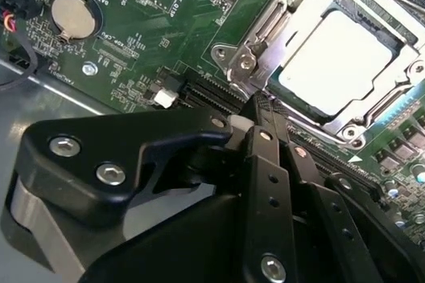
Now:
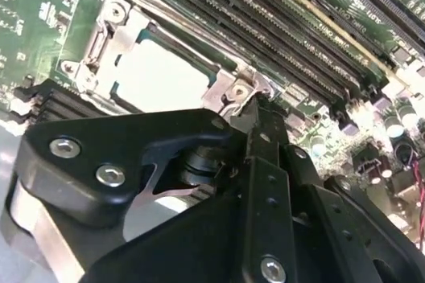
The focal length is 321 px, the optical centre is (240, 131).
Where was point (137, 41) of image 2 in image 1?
[323, 14]
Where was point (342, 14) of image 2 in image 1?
out of view
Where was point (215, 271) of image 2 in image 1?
on the gripper
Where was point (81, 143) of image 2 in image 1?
on the gripper
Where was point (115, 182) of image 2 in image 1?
on the gripper
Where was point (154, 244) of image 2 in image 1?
on the gripper
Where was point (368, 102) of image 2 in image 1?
out of view
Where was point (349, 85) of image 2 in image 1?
out of view
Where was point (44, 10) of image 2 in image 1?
out of view
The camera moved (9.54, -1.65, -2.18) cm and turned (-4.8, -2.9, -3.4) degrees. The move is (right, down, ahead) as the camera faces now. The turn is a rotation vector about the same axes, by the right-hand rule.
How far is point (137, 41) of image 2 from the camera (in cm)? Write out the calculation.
Match in image 1: (323, 14)
Lens distortion: small
With the camera's turn undone = (323, 14) rotated by (4.8, 2.9, 3.4) degrees = (352, -14)
Shift in x = 352 - 137 = 215 px
Pixels from centre = 352 - 240 = 112 px
Depth = (focal length * move right - pixels from centre * move ahead) / shift = (321 * 9.54 - 112 * (-2.18)) / 215 = (3062.34 - (-244.16)) / 215 = 3306.5 / 215 = 15.4 cm
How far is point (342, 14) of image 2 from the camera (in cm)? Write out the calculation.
Match in image 1: out of view, so can't triangulate
Depth by eye: about 13.9 cm
